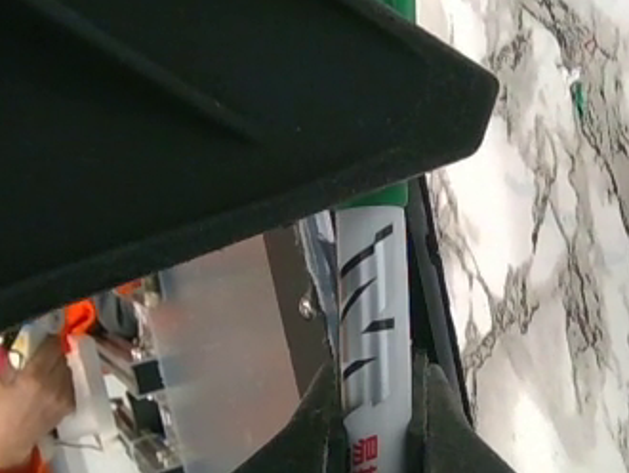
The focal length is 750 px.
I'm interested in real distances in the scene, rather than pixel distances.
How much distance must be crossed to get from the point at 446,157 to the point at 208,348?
0.453 m

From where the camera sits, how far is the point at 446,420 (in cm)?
10.8

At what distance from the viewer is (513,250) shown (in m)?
0.200

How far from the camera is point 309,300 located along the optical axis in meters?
0.331

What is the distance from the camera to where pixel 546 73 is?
0.174 metres

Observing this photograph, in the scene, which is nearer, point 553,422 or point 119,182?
point 119,182

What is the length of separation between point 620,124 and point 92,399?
946 millimetres

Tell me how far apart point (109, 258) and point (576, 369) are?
13.8 cm

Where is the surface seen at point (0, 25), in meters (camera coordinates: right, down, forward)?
(-0.031, -0.021, 0.082)

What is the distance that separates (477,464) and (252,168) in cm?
4.6

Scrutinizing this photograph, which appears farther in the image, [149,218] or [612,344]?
[612,344]

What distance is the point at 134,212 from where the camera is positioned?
87 millimetres

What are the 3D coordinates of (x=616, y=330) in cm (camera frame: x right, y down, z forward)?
(7.1, 2.2, 16.8)

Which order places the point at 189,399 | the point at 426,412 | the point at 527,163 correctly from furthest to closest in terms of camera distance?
the point at 189,399 > the point at 527,163 > the point at 426,412

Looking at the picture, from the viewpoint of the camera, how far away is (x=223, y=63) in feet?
0.308

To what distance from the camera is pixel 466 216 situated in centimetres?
21.8

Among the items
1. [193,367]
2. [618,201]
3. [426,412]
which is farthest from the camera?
[193,367]

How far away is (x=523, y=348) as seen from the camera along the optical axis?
0.205 m

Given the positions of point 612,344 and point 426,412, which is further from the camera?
point 612,344

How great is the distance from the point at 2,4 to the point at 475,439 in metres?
0.075

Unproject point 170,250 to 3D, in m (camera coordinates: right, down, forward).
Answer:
(-0.016, 0.002, 0.086)

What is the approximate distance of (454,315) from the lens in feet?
0.769
